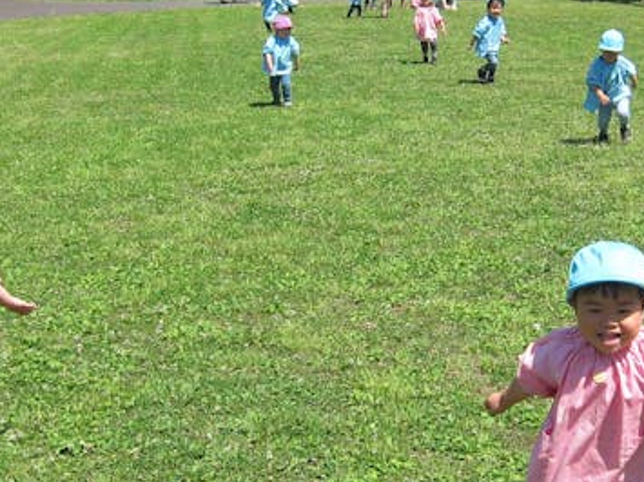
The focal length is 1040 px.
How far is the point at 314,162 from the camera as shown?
13209 millimetres

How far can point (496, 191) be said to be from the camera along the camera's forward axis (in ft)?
37.6

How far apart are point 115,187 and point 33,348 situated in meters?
4.86

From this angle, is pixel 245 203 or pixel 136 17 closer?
pixel 245 203

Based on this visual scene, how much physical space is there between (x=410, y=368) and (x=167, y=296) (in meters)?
2.58

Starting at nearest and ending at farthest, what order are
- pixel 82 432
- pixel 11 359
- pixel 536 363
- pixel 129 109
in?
pixel 536 363, pixel 82 432, pixel 11 359, pixel 129 109

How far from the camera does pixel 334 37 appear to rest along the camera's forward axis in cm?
2653

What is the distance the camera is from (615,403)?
4.03 metres

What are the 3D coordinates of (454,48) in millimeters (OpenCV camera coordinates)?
(3060, -4452, 23952)

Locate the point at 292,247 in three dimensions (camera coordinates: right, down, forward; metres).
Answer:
(-0.27, 0.06, 9.91)

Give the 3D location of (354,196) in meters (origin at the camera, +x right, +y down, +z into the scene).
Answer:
(0.37, -0.49, 11.52)

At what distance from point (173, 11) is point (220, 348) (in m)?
28.9

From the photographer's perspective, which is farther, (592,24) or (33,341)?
(592,24)

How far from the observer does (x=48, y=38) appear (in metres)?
29.3

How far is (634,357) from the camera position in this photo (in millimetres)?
4038

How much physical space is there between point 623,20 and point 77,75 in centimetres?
1586

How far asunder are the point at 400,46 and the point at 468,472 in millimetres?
19637

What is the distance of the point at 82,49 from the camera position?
26377 millimetres

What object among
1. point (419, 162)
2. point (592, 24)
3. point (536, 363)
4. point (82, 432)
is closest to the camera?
point (536, 363)

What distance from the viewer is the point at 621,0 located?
3634cm

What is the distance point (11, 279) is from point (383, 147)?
5.91 meters

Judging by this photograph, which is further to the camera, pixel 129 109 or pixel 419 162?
pixel 129 109

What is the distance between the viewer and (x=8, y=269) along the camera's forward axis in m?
9.71
